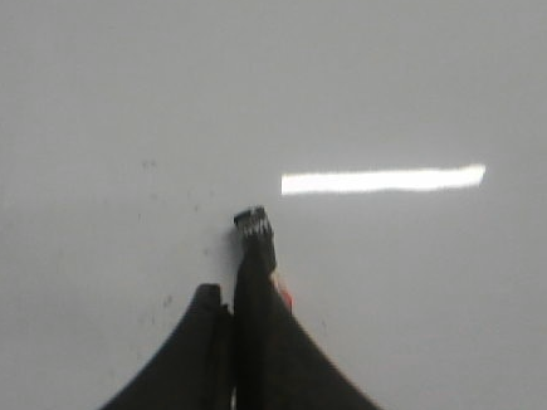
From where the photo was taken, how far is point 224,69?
0.400 metres

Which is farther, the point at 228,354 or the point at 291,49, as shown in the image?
the point at 291,49

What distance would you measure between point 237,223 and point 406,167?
117 mm

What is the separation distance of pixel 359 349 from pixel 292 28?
0.213m

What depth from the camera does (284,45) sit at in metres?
0.402

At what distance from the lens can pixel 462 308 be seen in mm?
412

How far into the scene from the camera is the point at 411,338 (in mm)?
410

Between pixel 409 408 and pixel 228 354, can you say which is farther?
pixel 409 408

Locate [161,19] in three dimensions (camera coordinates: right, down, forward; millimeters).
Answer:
(-73, -121, 397)

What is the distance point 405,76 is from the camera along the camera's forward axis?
0.406 meters

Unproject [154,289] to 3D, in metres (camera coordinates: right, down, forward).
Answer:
(-0.078, 0.055, 0.399)

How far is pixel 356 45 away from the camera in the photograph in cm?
40.4

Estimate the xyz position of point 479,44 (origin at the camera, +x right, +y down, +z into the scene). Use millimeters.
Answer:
(134, -104, 408)

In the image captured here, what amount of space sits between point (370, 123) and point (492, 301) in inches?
5.48

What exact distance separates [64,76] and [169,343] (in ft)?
1.101

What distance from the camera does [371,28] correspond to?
0.405 metres

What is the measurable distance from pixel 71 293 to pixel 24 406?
7.8cm

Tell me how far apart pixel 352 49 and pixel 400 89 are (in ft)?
0.134

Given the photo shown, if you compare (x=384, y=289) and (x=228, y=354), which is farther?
(x=384, y=289)

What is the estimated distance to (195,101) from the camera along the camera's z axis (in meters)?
0.399

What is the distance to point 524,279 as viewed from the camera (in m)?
0.413
